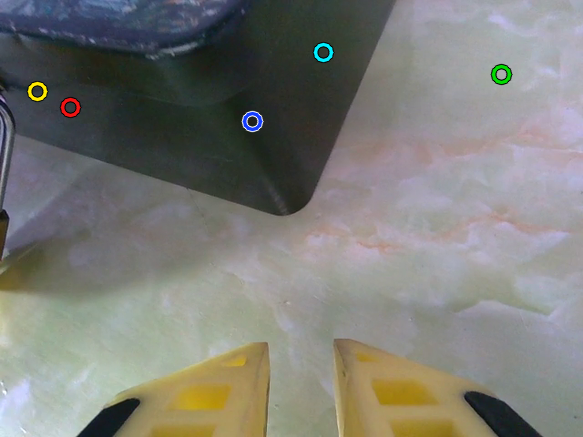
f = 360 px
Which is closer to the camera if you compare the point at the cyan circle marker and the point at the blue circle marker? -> The point at the blue circle marker.
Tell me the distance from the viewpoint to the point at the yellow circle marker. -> 11.9 centimetres.
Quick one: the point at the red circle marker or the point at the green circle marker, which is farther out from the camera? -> The point at the green circle marker.
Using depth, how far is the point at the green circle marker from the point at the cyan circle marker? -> 8.3 centimetres.
